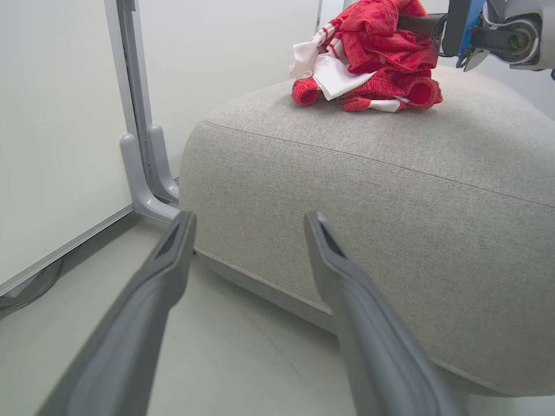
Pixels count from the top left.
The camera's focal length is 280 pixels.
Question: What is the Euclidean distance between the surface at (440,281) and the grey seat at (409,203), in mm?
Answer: About 90mm.

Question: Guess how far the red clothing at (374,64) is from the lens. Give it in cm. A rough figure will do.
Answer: About 35cm.

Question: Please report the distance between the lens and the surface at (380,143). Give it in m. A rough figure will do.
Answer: About 0.32m.

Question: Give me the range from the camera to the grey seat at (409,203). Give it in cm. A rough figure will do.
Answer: About 30cm.

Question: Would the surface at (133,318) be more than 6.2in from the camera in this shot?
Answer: Nope.

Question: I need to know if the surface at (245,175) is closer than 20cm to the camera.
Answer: Nope.

